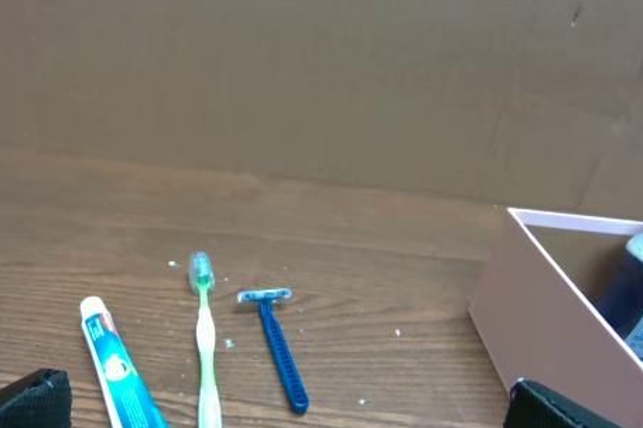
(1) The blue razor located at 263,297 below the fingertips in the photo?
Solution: no
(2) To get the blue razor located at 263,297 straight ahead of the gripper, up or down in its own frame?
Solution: down
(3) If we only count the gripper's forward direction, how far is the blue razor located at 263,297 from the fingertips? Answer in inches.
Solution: 9.5in
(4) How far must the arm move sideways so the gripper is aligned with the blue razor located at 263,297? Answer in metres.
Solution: left by 0.017m
